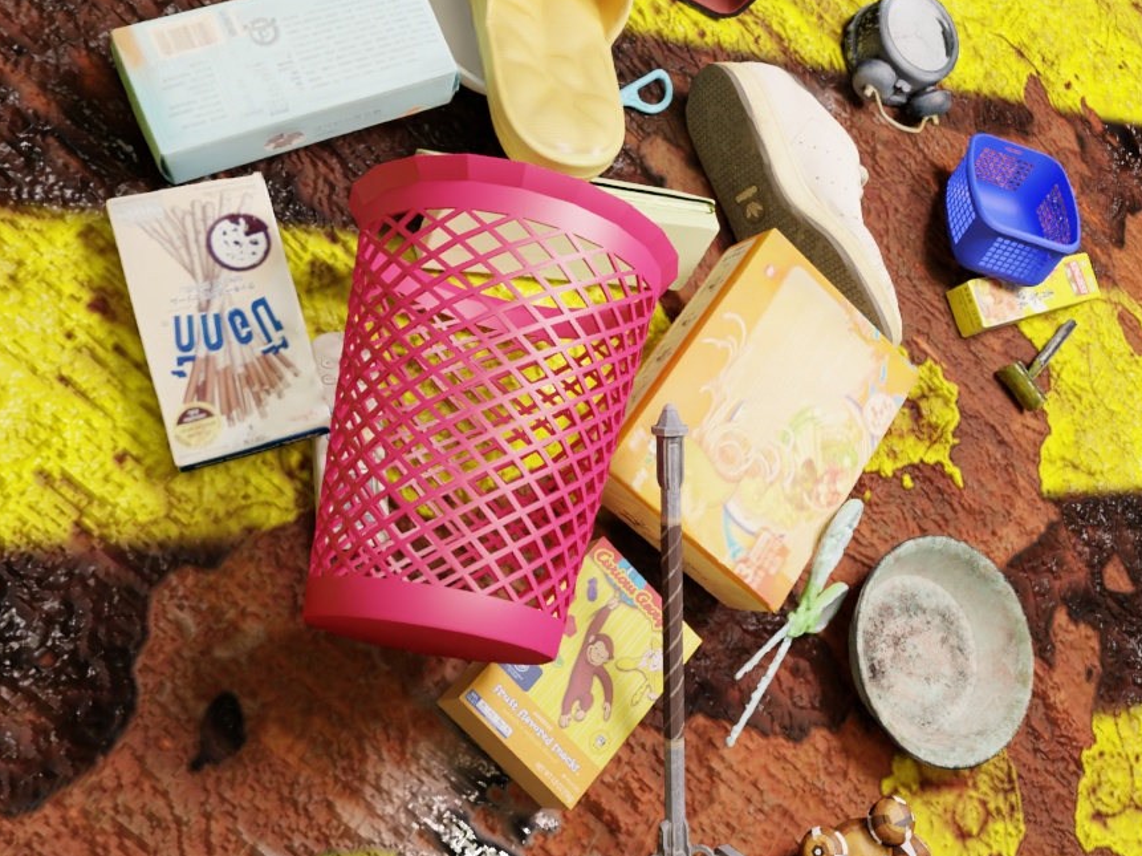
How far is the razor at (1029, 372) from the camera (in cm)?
99.9
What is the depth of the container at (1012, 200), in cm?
96.7
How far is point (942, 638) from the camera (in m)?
0.827
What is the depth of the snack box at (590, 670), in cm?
70.9
